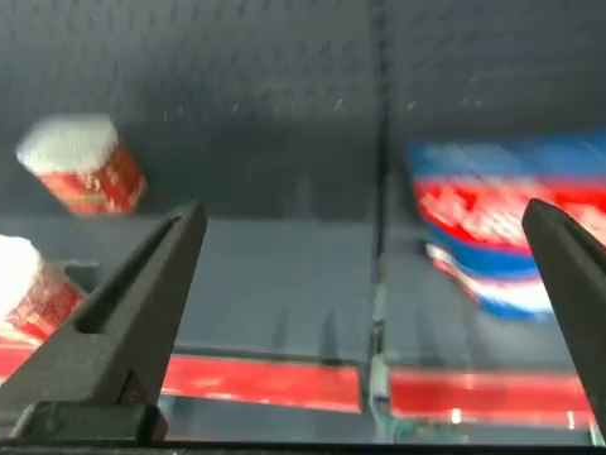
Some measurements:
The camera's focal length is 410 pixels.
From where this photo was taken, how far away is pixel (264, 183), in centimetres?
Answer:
Approximately 43.2 cm
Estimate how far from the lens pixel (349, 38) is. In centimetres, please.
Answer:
Approximately 40.6 cm
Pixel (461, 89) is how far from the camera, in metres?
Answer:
Approximately 0.419 m
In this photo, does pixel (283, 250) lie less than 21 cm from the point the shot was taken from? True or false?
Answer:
False
